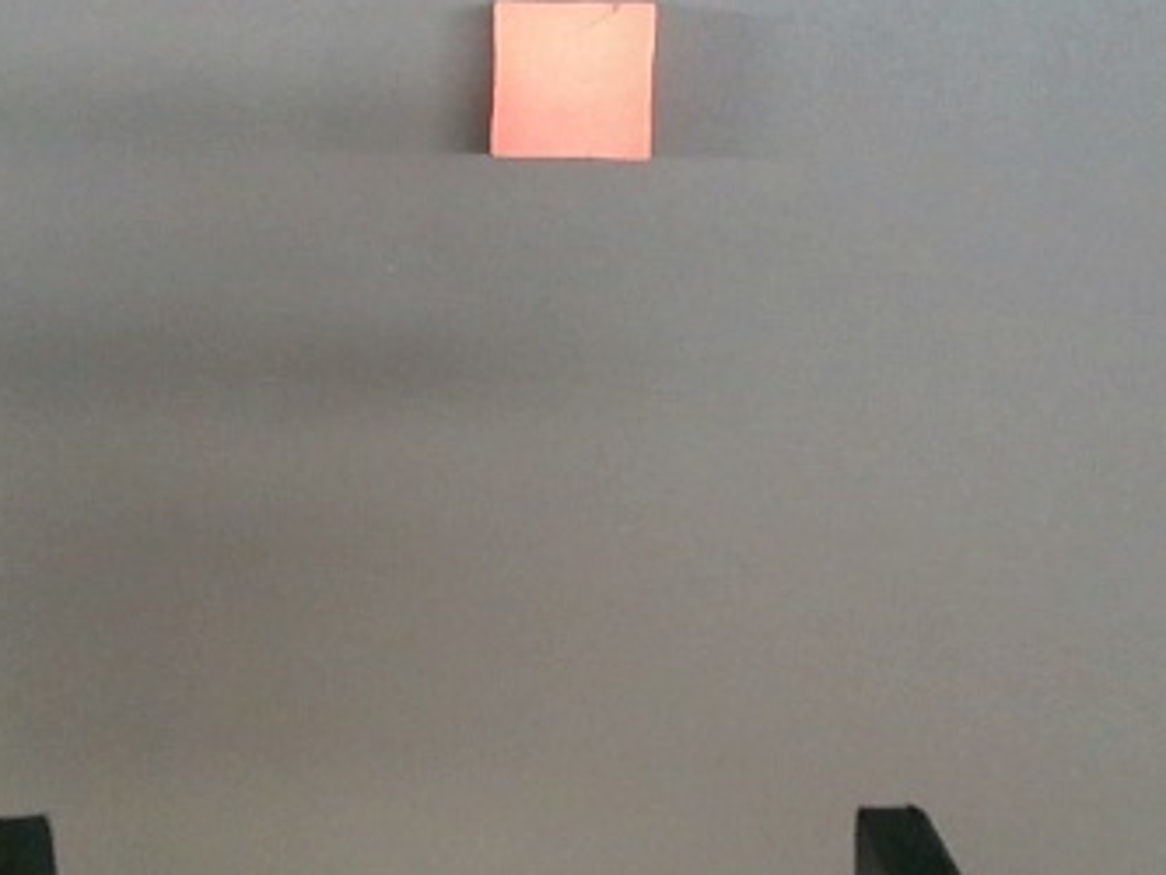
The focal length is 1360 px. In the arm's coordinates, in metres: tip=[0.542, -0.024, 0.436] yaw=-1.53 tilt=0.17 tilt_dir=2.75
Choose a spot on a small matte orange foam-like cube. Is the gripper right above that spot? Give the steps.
Small matte orange foam-like cube: pixel (575, 61)
Going straight down, the gripper lands at: (583, 204)
Offset right in the image ≈ 0.000 m
Offset up in the image ≈ 0.066 m
Image right, in the arm's axes = (cos(yaw), sin(yaw)) = (cos(-1.53), sin(-1.53)) = (0.041, -0.999)
Image up, in the arm's axes = (-sin(yaw), cos(yaw)) = (0.999, 0.041)
Move = offset right × image right + offset up × image up = 0.000 × (0.041, -0.999) + 0.066 × (0.999, 0.041) = (0.066, 0.003) m
New position = tip + move = (0.542, -0.024) + (0.066, 0.003) = (0.608, -0.021) m
Distance to move = √(0.066² + 0.003²) = 0.066 m
Lined up (within 0.02 m)? 0.066 ≥ 0.02, so no
